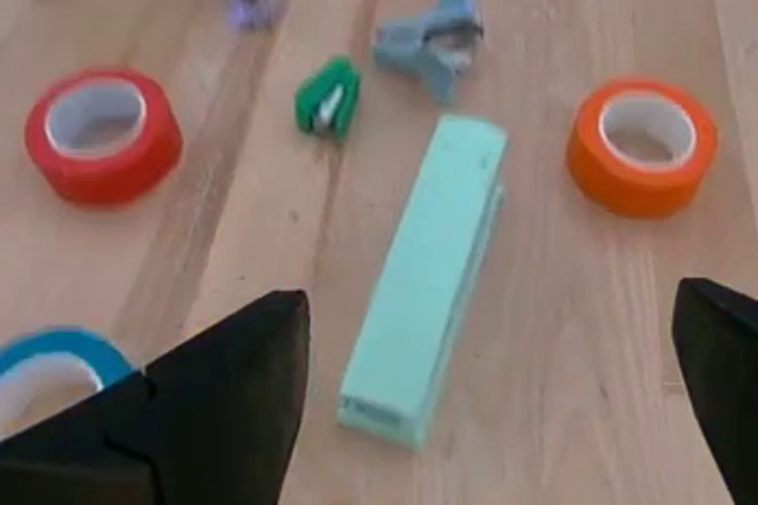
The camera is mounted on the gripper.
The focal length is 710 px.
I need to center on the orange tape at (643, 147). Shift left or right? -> Right.
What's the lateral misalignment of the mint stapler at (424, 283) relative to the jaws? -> Left: 1.0 cm.
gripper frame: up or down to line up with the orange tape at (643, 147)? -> Down.
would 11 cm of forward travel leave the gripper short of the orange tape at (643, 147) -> Yes.
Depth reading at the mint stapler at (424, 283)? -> About 24.1 cm.
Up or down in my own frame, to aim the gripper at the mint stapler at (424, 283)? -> Down.
